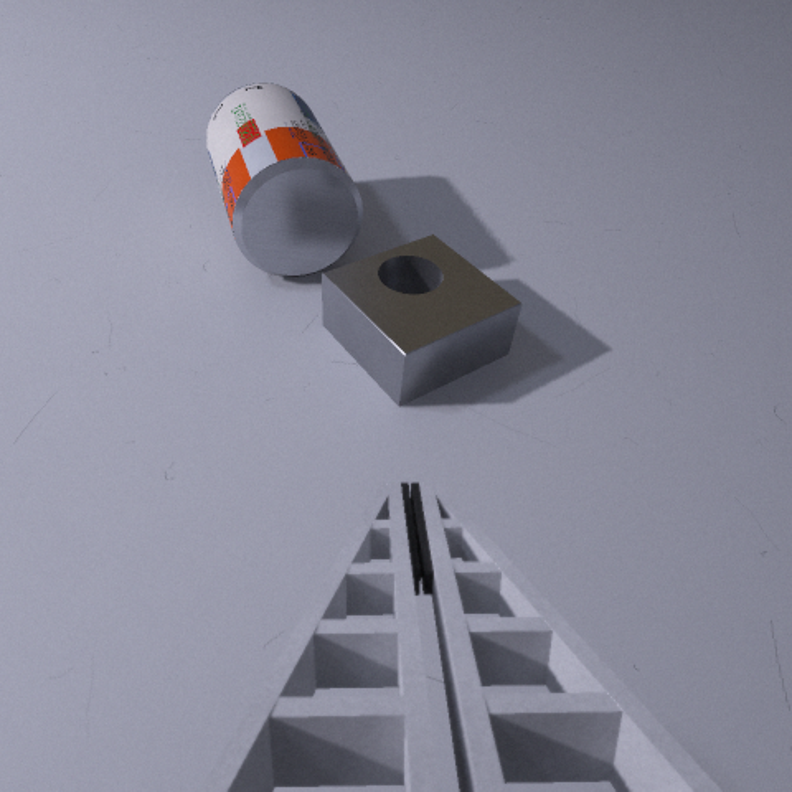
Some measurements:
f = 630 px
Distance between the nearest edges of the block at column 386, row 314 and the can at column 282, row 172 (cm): 3 cm
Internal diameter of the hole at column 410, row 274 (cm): 3 cm
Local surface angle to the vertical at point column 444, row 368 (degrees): 0 deg
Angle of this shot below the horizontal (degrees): 46 deg
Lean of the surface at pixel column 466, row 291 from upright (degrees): 90 deg
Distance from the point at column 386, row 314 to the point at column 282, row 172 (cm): 9 cm
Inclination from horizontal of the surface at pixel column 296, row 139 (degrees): 8 deg
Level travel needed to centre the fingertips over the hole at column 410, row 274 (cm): 18 cm
